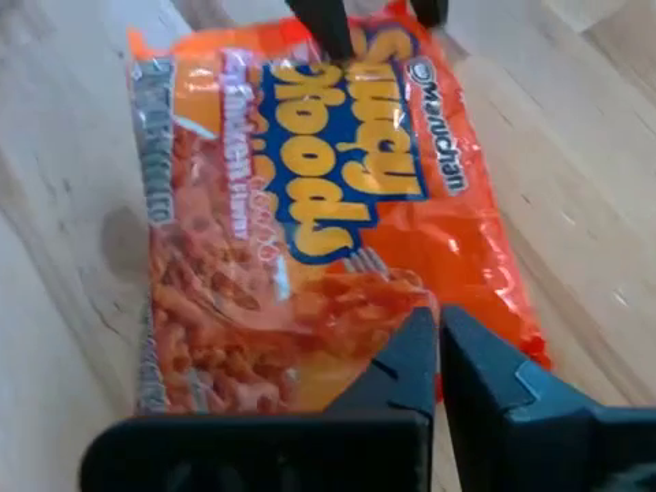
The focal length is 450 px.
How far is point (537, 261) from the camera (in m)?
0.158
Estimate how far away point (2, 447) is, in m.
0.142
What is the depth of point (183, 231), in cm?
11.8
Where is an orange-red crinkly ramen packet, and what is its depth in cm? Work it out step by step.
Pixel: (325, 227)
Endpoints: (149, 229), (491, 197)
Apparent span = sqrt((491 - 149)^2 + (229 - 197)^2) = 343 px
True span ≈ 9.6 cm
Distance from the camera = focal length * true span / apparent span = 450 * 9.6 / 343 = 12.6 cm
